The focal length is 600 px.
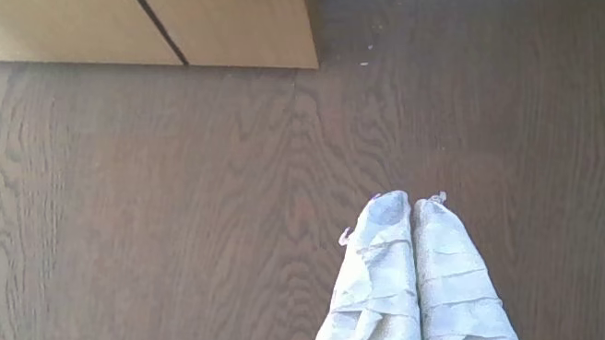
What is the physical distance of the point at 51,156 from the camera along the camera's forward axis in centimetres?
76.0

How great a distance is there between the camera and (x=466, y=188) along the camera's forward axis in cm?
70.0

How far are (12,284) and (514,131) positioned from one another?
621 mm

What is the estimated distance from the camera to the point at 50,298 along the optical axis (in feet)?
2.340

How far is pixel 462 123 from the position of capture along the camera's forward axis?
2.368ft

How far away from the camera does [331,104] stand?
745 mm

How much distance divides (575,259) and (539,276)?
47 millimetres

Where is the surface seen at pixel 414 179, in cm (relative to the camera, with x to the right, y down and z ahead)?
(13.3, 1.2, 70.8)

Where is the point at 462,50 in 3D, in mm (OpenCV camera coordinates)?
(198, -146, 747)

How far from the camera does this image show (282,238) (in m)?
0.704

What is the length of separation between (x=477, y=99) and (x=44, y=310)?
1.867 ft

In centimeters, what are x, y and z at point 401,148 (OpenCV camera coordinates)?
(12.0, -2.4, 72.1)

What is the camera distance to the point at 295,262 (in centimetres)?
69.5

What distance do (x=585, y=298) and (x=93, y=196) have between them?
0.588 meters

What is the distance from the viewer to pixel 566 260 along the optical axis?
66.4cm

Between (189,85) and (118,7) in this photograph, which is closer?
(118,7)

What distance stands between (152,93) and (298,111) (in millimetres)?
181

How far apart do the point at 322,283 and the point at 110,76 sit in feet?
1.209

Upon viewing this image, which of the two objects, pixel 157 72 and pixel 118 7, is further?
pixel 157 72

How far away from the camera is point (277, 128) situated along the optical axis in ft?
2.437
